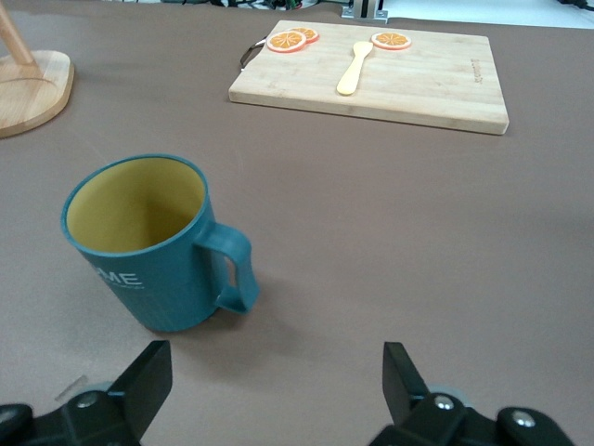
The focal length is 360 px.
Prompt: Can you estimate how wide the cup at pixel 139,217 actually is? Round it.
Response: about 7 centimeters

Prompt: how long the cup at pixel 139,217 is? Round it.
Response: about 12 centimeters

Prompt: Which is nearer in depth, the cup at pixel 139,217 or the cutting board at pixel 440,83?
Response: the cup

